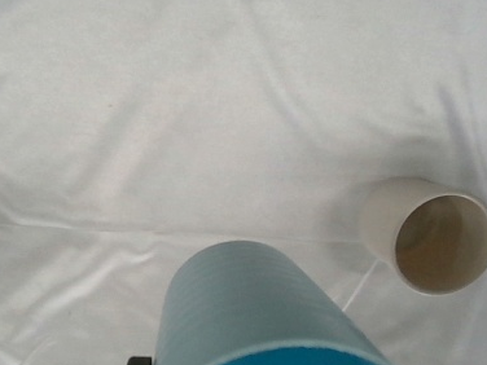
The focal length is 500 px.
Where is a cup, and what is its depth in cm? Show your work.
Pixel: (431, 231)
Opposite edges: (380, 185), (480, 273)
Apparent span = sqrt((480 - 380)**2 + (273 - 185)**2) = 133 px
Physical span ~ 11.6 cm
Depth = focal length * physical span / apparent span = 500 * 11.6 / 133 = 43.6 cm
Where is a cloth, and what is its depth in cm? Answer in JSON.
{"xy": [126, 83], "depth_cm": 45.8}
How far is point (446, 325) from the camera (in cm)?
53.5
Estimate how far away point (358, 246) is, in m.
0.508
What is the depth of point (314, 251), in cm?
50.7
